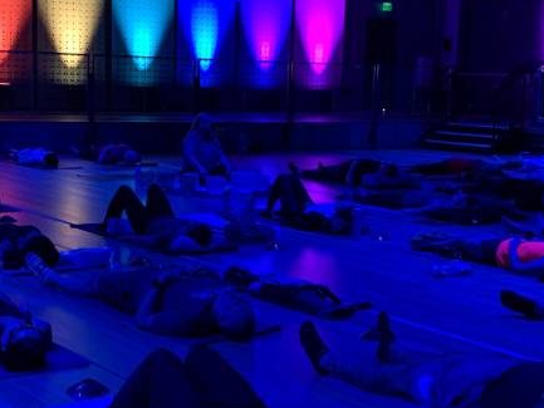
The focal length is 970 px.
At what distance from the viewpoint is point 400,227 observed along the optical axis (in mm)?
8687

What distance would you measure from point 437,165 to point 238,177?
3.37m

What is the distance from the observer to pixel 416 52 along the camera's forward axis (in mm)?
21296

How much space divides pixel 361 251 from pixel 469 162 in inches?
230

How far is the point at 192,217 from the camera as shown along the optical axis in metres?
8.32

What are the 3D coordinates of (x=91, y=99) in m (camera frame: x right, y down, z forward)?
(-2.77, -1.60, 14.81)

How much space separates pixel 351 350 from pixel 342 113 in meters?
15.5

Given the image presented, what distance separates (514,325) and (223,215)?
12.2ft

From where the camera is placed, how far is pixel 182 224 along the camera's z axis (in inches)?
295

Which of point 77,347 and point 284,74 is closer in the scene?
point 77,347

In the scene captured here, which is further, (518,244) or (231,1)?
(231,1)

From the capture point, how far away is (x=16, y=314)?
14.2 ft

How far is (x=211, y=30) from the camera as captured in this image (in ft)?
61.6

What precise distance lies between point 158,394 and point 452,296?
3444 mm

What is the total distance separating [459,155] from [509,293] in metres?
11.5

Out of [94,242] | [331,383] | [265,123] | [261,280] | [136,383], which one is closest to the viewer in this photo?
[136,383]

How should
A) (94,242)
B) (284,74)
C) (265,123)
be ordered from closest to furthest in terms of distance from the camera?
1. (94,242)
2. (265,123)
3. (284,74)

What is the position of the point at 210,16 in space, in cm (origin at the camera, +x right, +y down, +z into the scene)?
(-119, -361, 1871)

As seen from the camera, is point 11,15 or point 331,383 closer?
point 331,383

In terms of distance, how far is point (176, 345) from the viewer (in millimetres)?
4809

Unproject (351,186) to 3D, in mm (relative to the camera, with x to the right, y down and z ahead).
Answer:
(914, -203, 11222)

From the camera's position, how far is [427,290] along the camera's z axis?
6.23 m

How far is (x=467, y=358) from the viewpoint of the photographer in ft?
12.7
